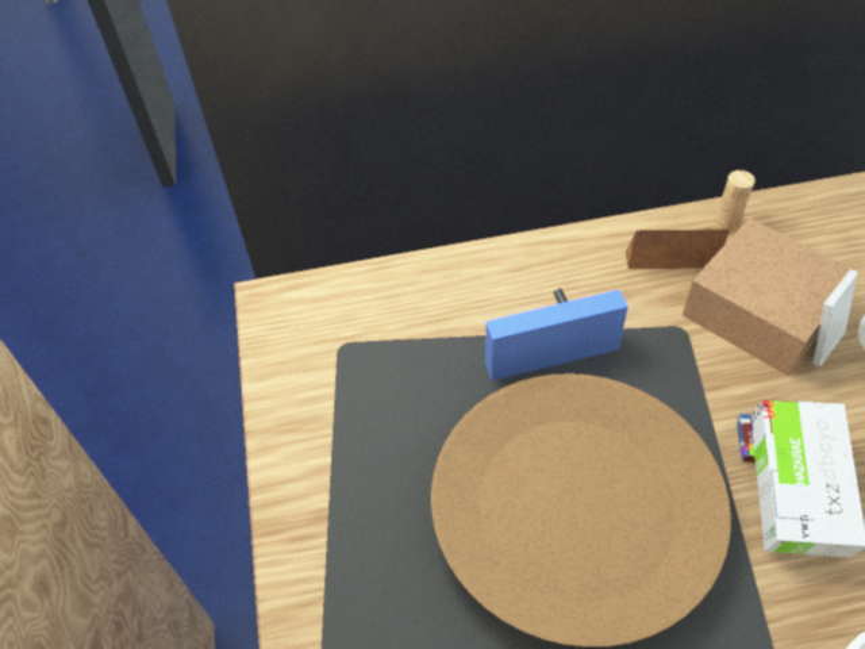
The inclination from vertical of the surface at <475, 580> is 64 degrees.
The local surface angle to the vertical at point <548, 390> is 65 degrees.
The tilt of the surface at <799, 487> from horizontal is 9 degrees.
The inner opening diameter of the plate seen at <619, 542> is 230 millimeters.
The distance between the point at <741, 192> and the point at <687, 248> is 76 millimeters.
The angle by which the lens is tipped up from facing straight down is 38 degrees.
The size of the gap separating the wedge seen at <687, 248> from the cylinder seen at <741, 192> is 27 millimeters.
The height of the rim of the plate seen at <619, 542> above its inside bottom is 17 millimeters.
